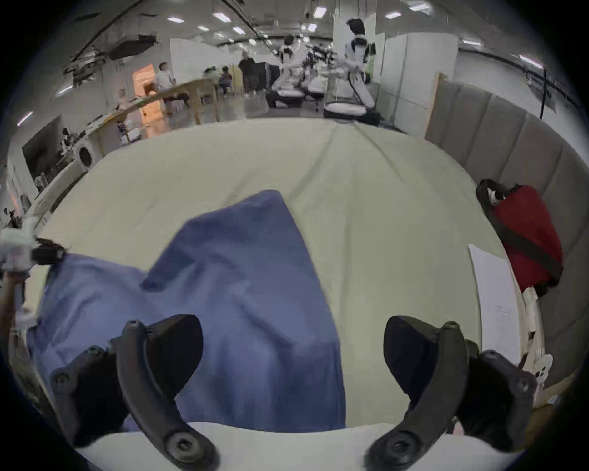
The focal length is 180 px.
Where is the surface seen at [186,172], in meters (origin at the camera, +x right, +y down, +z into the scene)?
(-0.260, -0.151, 0.357)

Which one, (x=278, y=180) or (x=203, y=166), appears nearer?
(x=278, y=180)

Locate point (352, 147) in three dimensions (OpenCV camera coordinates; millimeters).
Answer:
(163, -249, 445)

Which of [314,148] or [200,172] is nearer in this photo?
[200,172]

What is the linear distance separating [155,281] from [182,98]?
6643 millimetres

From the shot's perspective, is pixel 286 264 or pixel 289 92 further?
pixel 289 92

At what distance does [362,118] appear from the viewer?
65.90 inches

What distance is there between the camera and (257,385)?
0.368 ft

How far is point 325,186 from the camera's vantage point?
31.0 centimetres

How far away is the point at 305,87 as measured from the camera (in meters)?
3.236

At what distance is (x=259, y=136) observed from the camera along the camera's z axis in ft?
1.637

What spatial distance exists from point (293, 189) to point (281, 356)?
0.253 metres

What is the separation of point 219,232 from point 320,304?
14.9 centimetres

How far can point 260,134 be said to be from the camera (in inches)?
20.12

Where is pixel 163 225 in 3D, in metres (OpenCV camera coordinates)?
(-0.220, -0.017, 0.244)

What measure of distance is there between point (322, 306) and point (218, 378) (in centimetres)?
12.1

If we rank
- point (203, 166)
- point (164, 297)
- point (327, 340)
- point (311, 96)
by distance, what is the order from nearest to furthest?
point (327, 340)
point (164, 297)
point (203, 166)
point (311, 96)

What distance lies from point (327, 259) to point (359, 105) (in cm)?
234.1

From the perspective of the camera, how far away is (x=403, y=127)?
6.754 feet

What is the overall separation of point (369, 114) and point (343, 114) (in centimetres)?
31.5

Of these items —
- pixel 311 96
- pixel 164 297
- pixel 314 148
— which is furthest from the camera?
pixel 311 96

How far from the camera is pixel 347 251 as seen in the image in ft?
0.716

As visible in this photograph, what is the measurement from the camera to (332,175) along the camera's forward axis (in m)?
0.335
